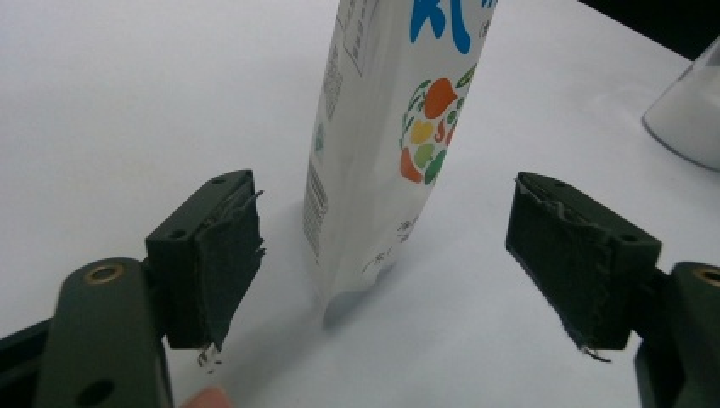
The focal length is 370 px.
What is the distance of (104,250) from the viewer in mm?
138

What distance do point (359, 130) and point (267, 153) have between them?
4.27 inches

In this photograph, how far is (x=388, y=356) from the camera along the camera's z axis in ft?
0.443

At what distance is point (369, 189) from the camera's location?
0.106 meters

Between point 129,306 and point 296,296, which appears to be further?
point 296,296

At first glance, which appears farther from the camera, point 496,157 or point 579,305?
point 496,157

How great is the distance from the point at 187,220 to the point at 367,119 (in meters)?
0.047

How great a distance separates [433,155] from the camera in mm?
130

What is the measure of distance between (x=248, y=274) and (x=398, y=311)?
74mm

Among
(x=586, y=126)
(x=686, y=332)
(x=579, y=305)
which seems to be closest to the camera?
(x=686, y=332)

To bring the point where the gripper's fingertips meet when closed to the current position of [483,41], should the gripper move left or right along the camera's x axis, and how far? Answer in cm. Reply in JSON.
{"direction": "right", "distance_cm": 2.9}

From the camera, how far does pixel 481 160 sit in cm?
22.8

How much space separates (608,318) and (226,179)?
0.303 feet

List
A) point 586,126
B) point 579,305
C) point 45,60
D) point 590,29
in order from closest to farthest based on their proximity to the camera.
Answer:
1. point 579,305
2. point 45,60
3. point 586,126
4. point 590,29

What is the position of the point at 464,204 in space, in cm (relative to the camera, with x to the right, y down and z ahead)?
(5.6, 0.0, 19.8)

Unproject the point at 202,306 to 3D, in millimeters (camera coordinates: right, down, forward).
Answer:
(-31, 20, 73)

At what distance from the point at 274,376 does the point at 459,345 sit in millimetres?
71

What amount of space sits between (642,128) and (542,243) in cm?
30.5

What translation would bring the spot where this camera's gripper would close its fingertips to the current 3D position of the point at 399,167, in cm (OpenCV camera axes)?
(0.2, -1.3, 0.2)

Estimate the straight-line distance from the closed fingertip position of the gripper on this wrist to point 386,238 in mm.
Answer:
24

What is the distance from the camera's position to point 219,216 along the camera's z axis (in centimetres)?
8.0

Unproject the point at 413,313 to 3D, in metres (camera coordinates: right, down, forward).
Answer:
(0.022, 0.044, 0.149)

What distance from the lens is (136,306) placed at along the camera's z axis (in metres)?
0.061

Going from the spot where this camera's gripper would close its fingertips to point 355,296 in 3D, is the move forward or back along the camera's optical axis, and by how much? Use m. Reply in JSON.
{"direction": "forward", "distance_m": 0.036}

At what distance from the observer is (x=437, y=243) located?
0.576 feet

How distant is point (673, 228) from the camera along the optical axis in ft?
0.746

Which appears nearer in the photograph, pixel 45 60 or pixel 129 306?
pixel 129 306
